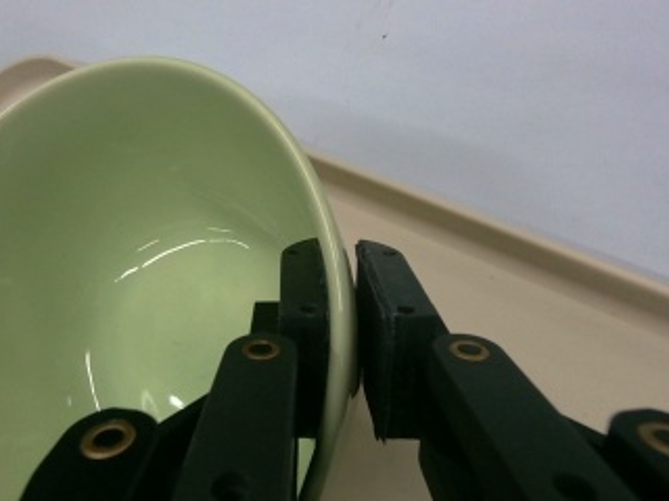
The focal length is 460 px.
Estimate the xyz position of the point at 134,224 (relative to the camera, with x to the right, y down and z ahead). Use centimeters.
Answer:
(-5.5, -0.7, 12.1)

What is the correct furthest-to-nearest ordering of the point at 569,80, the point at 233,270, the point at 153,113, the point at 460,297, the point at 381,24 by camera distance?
the point at 381,24
the point at 569,80
the point at 460,297
the point at 233,270
the point at 153,113

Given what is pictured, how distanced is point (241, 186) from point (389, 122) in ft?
0.301

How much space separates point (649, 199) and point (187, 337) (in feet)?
0.482

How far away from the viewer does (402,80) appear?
0.187 metres

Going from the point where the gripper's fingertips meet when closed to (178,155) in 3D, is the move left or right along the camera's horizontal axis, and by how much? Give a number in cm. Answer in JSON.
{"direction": "left", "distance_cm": 3.7}

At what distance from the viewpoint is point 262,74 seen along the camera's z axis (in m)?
0.203

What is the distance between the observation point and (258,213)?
4.41 inches

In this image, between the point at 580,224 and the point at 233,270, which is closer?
the point at 233,270

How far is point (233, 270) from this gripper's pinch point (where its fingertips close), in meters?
0.030

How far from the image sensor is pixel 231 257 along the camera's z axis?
124mm

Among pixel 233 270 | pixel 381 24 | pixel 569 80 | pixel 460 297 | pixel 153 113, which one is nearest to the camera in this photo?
pixel 153 113

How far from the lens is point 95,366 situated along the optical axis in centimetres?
12.9

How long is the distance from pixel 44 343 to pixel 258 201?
71 mm

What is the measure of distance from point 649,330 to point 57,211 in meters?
0.161

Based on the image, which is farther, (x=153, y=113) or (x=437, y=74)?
(x=437, y=74)

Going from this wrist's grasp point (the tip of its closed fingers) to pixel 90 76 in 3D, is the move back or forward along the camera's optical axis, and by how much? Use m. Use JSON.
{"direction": "back", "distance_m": 0.024}

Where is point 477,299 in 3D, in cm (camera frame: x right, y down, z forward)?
(4.4, 1.5, 14.4)

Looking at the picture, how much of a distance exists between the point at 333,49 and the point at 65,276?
14.6 cm

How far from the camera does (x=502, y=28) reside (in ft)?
0.615

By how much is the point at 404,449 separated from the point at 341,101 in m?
0.133

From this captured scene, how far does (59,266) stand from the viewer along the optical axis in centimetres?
11.6

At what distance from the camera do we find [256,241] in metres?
0.120

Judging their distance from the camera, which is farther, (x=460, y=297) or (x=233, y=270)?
(x=460, y=297)

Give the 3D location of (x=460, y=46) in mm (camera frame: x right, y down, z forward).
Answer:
(51, -83, 188)

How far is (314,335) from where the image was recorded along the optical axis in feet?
0.220

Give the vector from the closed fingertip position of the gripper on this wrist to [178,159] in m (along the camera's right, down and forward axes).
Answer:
(-0.037, -0.028, -0.008)
